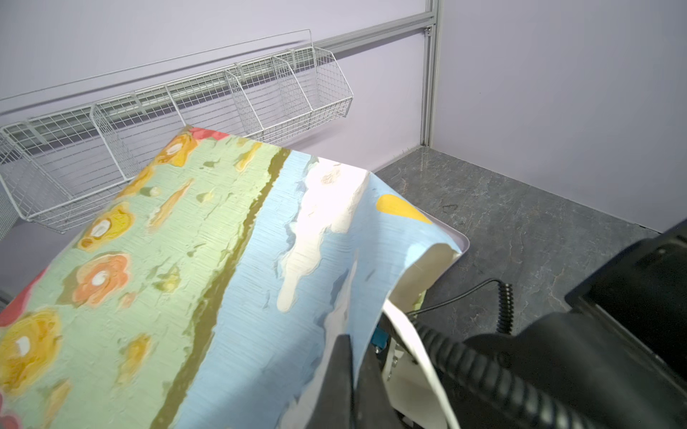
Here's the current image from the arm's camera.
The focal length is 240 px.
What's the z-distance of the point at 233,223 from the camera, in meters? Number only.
0.169

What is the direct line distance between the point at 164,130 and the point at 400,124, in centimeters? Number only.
71.5

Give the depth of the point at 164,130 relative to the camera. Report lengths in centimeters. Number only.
50.0

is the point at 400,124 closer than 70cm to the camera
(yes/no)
no

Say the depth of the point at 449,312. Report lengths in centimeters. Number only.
46.1

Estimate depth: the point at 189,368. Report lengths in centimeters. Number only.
12.3

